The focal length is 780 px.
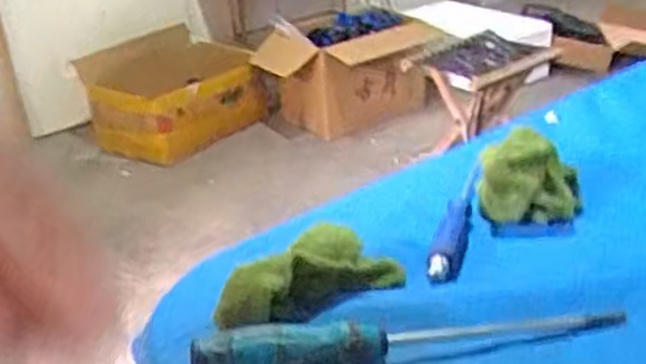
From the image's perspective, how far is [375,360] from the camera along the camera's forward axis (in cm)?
43.6

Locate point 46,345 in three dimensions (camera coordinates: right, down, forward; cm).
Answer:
(-52.1, 30.7, 149.5)

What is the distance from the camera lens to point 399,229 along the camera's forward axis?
56.5 cm

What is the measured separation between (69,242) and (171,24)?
3.598ft

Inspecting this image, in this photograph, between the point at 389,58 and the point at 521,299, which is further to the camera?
the point at 389,58

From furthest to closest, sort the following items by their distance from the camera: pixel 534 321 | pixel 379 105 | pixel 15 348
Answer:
pixel 379 105, pixel 15 348, pixel 534 321

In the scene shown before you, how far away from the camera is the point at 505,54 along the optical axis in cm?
196.9

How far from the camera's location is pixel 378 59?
216.8 centimetres

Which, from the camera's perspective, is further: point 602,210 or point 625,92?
point 625,92

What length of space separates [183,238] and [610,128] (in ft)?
4.372

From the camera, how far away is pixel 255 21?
2438mm

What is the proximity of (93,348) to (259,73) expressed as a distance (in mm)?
1095

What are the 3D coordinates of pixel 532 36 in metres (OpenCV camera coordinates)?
(0.755, -0.525, 2.775)

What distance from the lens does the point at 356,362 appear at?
43.3 cm

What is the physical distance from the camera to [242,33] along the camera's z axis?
2530 mm

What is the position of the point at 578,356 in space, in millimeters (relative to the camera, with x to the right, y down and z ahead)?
(145, 99, 439)

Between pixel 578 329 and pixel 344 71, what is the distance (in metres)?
1.814

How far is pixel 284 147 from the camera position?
2.347 m

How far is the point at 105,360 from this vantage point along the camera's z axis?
4.777ft

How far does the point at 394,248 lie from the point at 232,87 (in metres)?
1.959

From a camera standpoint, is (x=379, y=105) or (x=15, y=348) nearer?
(x=15, y=348)

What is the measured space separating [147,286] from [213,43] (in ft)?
3.762

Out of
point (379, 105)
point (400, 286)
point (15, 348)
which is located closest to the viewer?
point (400, 286)
